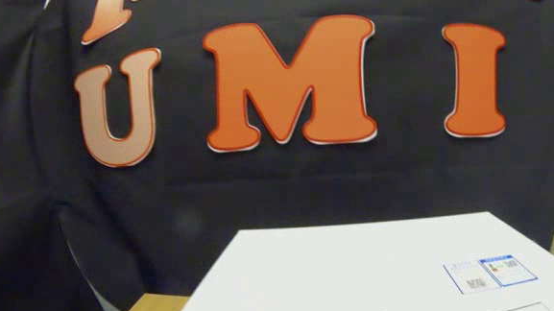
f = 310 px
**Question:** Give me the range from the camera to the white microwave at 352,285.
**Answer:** 26.6 centimetres

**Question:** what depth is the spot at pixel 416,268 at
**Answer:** 27.5 centimetres

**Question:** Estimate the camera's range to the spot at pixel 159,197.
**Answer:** 74.8 centimetres

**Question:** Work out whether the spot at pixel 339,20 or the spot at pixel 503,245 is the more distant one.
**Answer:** the spot at pixel 339,20

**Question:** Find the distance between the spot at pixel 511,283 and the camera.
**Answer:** 19.9 centimetres

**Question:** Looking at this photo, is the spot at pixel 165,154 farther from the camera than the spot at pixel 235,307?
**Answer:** yes

